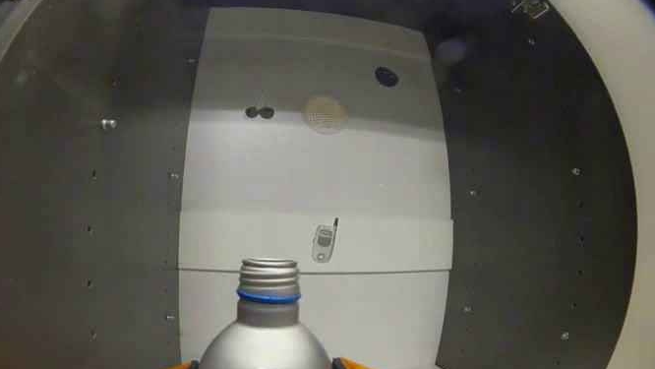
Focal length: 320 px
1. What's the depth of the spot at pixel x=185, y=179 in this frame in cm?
It's 31.6 cm away.
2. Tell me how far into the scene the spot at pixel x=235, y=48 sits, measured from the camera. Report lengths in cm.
Somewhere near 37.4 cm.
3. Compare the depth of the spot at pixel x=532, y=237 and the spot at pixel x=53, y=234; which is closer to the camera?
Closer: the spot at pixel x=53, y=234
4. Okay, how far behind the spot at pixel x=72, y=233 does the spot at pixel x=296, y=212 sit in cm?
The spot at pixel x=296, y=212 is farther by 22.8 cm.
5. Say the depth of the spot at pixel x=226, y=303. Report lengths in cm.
Depth: 29.5 cm.
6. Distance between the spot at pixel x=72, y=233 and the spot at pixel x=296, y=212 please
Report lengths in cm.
Best guess: 24.4 cm.
